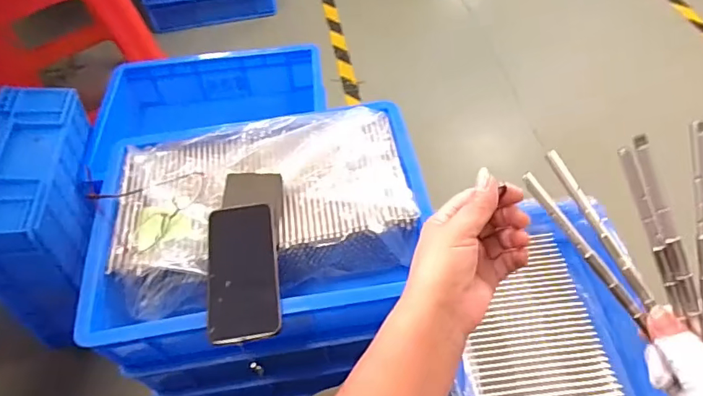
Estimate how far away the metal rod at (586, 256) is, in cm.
35.1
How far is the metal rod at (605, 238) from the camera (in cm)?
35.9
